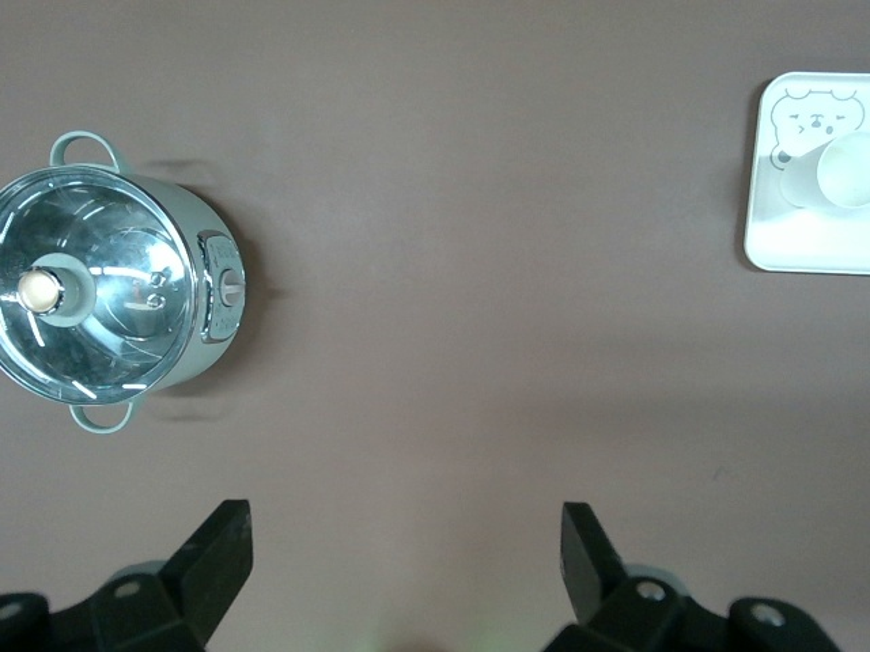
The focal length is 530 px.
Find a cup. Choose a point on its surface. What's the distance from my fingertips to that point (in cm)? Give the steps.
Where the fingertips would meet: at (406, 530), depth ~ 16.4 cm
Cup: at (829, 177), depth ~ 53.7 cm
Ahead = object depth - fingertip depth = 53.7 - 16.4 = 37.3 cm
Right of the fingertips ~ 41.2 cm
Down from the fingertips ~ -22.1 cm
Distance = sqrt(ahead**2 + right**2 + down**2) = sqrt(37.3**2 + 41.2**2 + (-22.1)**2) = 59.8 cm
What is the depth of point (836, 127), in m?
0.596
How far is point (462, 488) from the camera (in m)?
0.670
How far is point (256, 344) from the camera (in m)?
0.659
